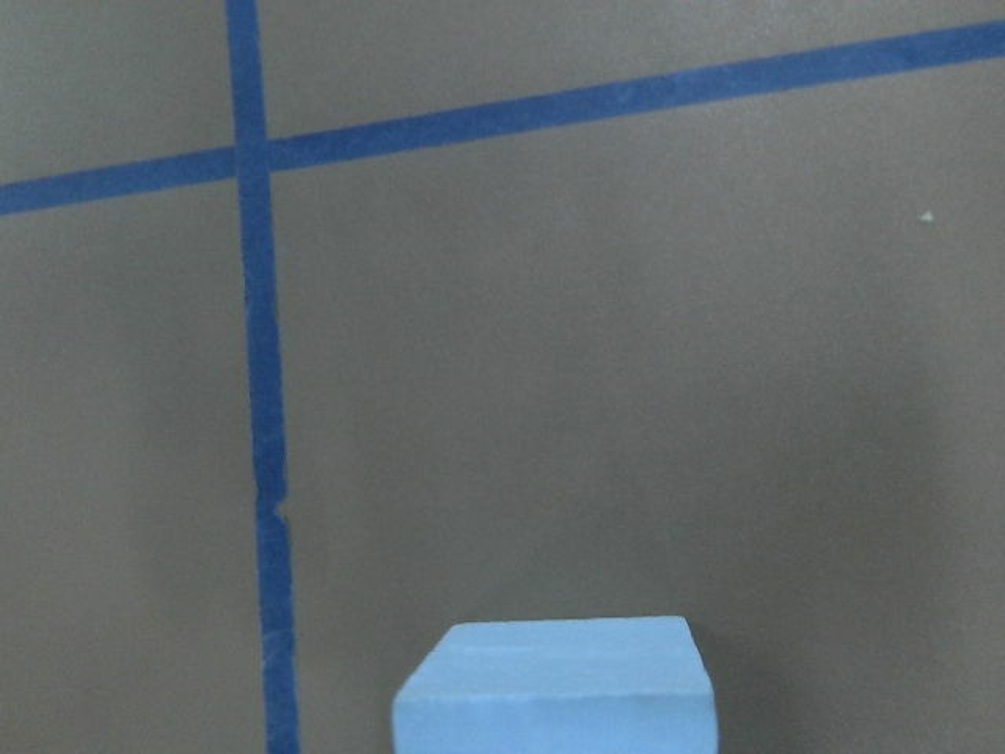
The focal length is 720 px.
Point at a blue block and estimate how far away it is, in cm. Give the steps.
Position in the image: (602, 684)
Opposite edges: (404, 685), (710, 685)
Apparent size = 710 - 404 = 306 px
Real size ≈ 5.9 cm
Distance from the camera = focal length × real size / apparent size = 720 × 5.9 / 306 = 13.9 cm
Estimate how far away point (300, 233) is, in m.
0.215
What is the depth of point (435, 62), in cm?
21.3
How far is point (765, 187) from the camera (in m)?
0.195
